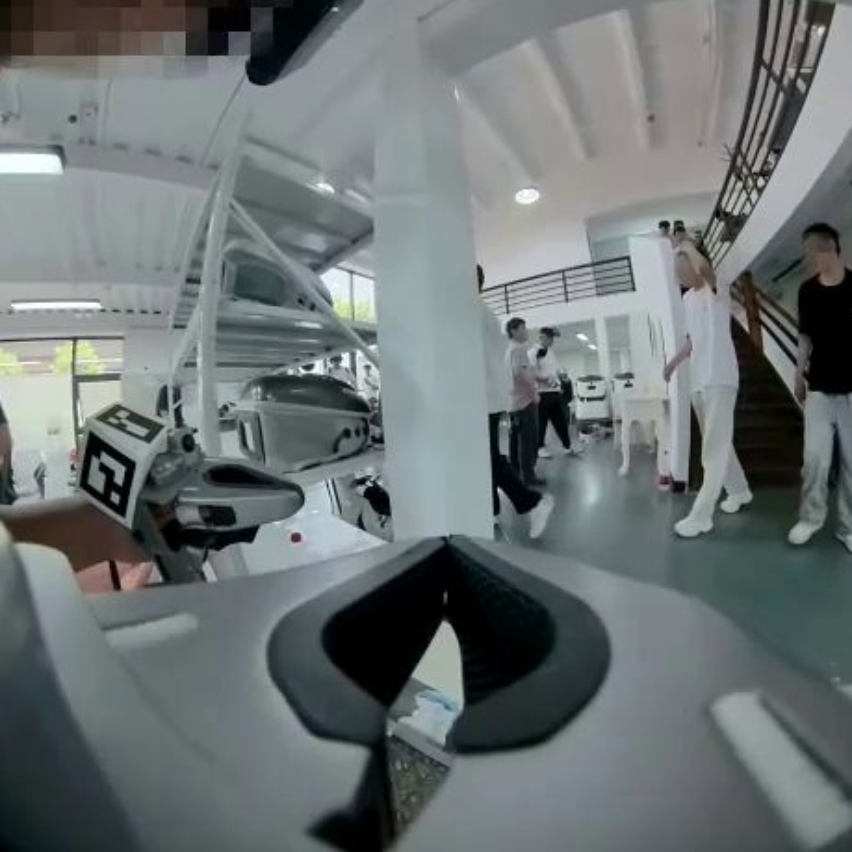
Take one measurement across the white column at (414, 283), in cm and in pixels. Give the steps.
Real size ≈ 28.8 cm
Edge pixels: (375, 286), (474, 281)
Size in the image = √((474 - 375)² + (286 - 281)²) = 99 px
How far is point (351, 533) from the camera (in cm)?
114.2
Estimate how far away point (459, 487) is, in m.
0.765
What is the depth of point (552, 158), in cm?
390.7
